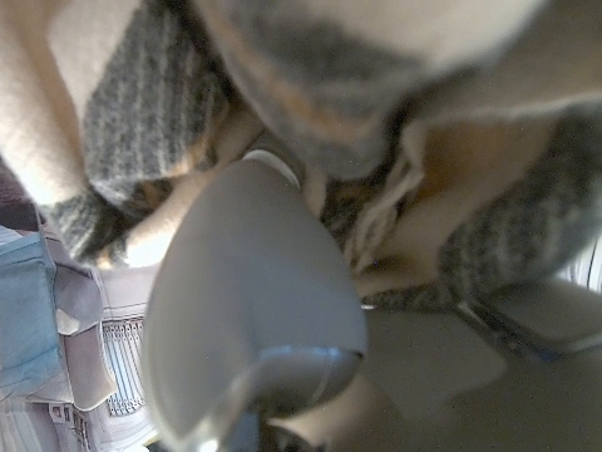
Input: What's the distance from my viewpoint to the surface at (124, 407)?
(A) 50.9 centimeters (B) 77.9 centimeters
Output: (A)
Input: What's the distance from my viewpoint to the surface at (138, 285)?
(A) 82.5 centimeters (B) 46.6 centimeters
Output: (B)
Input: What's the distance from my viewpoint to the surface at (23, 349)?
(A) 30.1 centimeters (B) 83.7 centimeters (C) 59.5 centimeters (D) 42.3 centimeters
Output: (C)
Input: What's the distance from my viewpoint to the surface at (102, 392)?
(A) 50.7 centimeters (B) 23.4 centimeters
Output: (A)
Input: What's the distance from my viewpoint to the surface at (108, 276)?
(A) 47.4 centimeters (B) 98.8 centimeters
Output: (A)
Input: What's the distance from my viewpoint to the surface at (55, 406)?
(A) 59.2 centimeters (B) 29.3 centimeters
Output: (A)
